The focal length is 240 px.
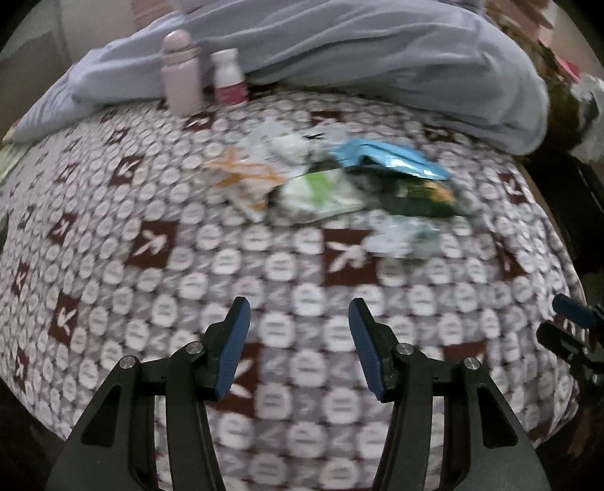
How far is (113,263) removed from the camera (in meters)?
0.189

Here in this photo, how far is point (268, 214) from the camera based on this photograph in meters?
0.231

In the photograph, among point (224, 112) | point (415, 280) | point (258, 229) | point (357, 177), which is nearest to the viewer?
point (415, 280)

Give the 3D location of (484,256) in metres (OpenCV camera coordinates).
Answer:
(0.194, 0.011, 0.197)

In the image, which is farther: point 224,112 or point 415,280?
point 224,112

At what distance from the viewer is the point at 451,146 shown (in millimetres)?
278

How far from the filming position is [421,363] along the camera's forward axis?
0.221 feet

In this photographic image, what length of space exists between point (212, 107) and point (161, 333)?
1.177ft

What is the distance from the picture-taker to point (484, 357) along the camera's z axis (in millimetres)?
141

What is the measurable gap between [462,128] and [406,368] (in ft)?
1.276

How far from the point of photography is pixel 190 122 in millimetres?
314

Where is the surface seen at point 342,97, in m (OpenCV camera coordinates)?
(0.070, -0.252, 0.345)

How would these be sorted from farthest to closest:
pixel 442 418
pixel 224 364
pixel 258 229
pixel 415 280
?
pixel 258 229
pixel 415 280
pixel 442 418
pixel 224 364

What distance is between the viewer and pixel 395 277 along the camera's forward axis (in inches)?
7.67

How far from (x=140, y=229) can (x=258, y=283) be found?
0.152m

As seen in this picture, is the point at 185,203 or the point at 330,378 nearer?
the point at 330,378

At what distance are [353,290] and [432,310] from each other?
0.072 m

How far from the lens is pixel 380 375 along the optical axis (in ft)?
0.223

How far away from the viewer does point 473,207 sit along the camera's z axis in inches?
8.47

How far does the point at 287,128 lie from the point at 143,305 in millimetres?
248

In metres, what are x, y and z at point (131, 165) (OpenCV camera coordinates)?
(-0.251, -0.119, 0.268)

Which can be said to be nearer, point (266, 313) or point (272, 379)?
point (272, 379)

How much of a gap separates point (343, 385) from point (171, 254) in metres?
0.189
